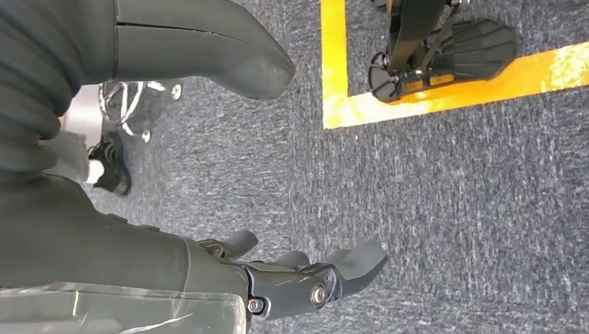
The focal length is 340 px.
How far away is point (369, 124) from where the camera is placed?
64.7cm

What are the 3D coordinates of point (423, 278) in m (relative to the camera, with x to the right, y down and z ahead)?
(0.211, 0.184, 0.561)

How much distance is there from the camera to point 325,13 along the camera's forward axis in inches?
28.76

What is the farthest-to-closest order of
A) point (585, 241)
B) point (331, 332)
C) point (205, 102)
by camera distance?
point (205, 102) > point (331, 332) > point (585, 241)

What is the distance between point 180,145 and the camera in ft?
3.284

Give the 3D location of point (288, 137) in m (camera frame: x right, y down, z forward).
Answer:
(-0.013, -0.066, 0.762)

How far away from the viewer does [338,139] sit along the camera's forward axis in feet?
2.245

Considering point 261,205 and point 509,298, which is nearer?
point 509,298

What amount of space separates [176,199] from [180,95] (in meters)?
0.313

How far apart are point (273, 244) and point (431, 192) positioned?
1.179 ft

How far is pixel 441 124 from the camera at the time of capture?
56.7 centimetres

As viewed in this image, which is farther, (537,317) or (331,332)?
(331,332)

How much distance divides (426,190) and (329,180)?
190 millimetres

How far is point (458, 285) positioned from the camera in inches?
20.75

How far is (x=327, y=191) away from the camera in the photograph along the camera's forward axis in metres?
0.687

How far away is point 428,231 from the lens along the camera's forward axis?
22.14 inches

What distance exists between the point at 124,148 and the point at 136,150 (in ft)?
0.285

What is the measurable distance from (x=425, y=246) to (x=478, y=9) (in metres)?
0.393

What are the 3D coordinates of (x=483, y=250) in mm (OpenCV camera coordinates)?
(283, 126, 510)

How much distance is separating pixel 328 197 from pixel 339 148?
10.0 centimetres

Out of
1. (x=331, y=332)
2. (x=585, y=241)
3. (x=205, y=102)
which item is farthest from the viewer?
(x=205, y=102)

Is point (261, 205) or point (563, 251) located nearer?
point (563, 251)

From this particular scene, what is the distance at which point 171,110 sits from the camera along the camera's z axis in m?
1.048
